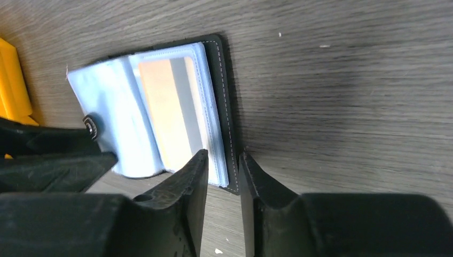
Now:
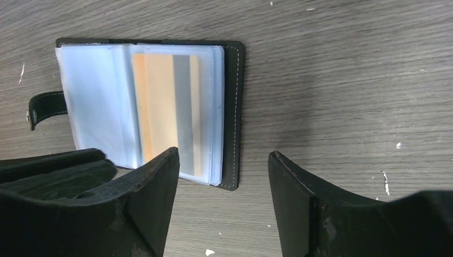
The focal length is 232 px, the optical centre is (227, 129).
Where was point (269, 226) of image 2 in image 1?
hidden
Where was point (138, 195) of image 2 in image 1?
on the gripper
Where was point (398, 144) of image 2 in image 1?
hidden
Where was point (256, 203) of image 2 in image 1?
hidden
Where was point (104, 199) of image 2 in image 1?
on the gripper
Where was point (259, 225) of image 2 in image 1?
hidden
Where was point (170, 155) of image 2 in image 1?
on the gripper
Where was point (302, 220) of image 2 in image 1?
on the gripper
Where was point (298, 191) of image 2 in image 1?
on the gripper
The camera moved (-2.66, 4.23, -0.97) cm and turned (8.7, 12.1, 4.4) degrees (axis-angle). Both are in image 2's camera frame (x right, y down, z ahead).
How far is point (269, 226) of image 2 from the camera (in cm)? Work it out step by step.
Same point in image 1: hidden, so can't triangulate
Depth by eye ≈ 17.8 cm
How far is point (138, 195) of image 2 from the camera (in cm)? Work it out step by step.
Same point in image 1: it moves with the camera, so can't triangulate
Depth by eye ≈ 8.3 cm
